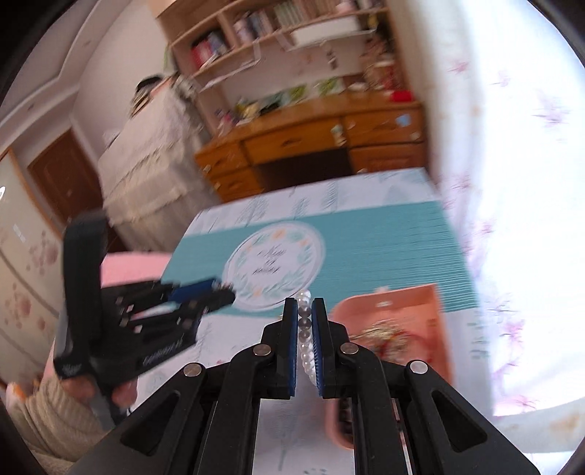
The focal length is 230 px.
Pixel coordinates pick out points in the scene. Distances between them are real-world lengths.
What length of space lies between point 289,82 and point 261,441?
1618mm

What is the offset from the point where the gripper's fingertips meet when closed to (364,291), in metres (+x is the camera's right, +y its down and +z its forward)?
(0.089, 0.020, 0.180)

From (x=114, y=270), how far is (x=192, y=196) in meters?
0.679

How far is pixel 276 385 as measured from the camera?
6.7 cm

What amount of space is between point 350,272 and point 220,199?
4.148 feet

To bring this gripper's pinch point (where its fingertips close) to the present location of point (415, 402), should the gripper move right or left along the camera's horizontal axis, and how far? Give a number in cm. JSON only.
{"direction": "right", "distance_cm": 3.4}

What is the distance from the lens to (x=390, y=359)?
212 mm

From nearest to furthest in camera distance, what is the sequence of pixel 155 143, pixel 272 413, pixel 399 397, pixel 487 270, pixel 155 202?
pixel 399 397, pixel 272 413, pixel 487 270, pixel 155 143, pixel 155 202

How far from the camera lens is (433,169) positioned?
0.694 metres

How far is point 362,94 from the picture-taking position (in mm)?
930

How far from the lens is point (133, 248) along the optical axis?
1.933 meters

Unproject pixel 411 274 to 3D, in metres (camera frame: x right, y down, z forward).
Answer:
(0.160, 0.034, 0.298)

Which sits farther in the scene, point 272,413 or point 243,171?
point 243,171

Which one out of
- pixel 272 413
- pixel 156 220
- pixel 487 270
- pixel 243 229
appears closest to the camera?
pixel 272 413

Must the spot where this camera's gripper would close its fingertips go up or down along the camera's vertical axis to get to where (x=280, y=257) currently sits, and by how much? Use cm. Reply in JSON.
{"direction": "up", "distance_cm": 2.5}

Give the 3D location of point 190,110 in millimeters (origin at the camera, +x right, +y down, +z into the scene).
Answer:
(-695, -875, 1065)

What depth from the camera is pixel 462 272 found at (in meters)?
0.265

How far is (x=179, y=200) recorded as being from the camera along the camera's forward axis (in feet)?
4.063

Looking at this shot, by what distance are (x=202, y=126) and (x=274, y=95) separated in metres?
0.513

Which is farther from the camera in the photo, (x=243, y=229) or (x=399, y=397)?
(x=243, y=229)

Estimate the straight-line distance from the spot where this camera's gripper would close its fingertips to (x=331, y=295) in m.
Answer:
0.200

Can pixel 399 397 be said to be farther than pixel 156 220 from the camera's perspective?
No

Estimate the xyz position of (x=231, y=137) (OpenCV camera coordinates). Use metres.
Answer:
(-0.367, -0.593, 1.022)

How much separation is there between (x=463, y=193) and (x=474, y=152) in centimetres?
24.5

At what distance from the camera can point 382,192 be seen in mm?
441

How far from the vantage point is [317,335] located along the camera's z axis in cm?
9.1

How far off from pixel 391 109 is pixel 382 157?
230 mm
